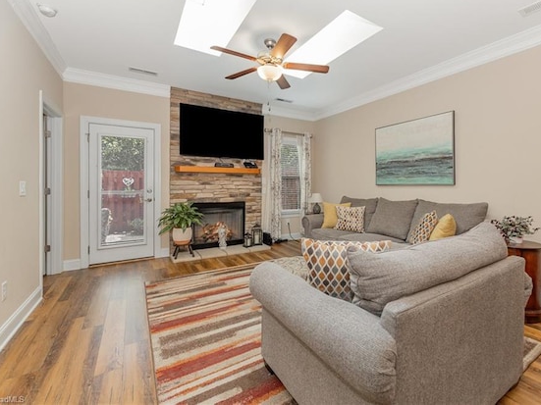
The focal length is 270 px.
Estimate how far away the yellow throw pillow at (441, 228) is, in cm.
299.4
